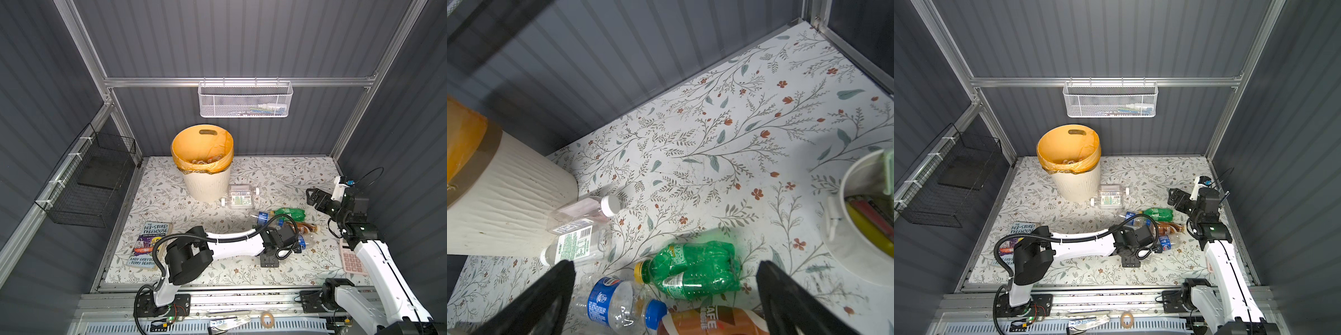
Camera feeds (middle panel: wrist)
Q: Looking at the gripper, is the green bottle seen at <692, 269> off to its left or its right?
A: right
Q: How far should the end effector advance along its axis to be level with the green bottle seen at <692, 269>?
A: 102 millimeters
